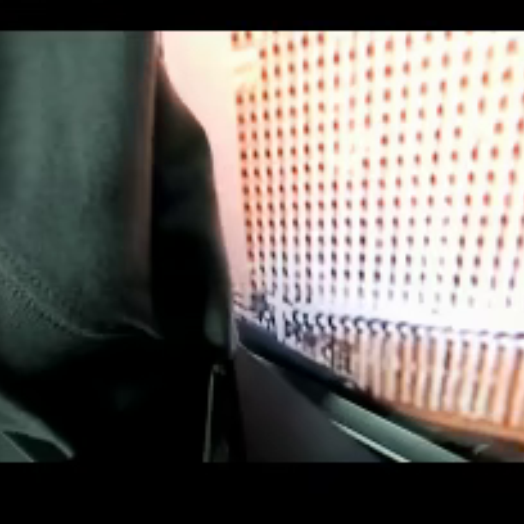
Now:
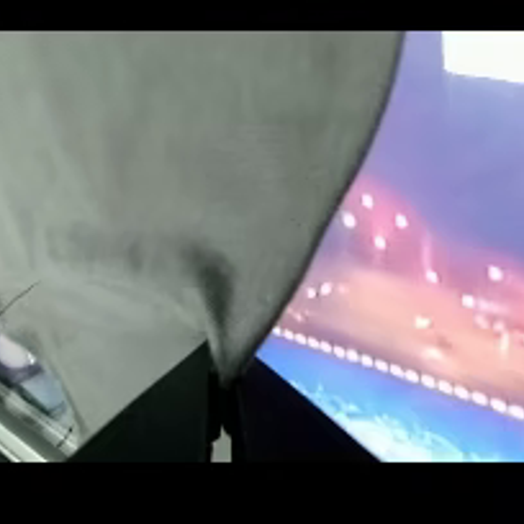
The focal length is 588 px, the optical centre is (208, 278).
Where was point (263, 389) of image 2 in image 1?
on the gripper
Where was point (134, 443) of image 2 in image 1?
on the gripper
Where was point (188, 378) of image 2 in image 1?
on the gripper
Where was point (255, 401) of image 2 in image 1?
on the gripper
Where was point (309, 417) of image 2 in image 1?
on the gripper
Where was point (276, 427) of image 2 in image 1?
on the gripper
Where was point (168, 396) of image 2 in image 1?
on the gripper
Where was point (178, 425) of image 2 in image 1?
on the gripper
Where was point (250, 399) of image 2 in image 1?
on the gripper
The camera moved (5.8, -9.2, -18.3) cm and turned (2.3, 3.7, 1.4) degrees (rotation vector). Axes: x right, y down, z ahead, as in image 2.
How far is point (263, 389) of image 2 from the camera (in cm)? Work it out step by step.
In image 1: it moves with the camera, so can't triangulate
Depth ≈ 12.9 cm
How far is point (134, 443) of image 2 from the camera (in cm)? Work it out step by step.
In image 1: it moves with the camera, so can't triangulate
Depth ≈ 10.4 cm
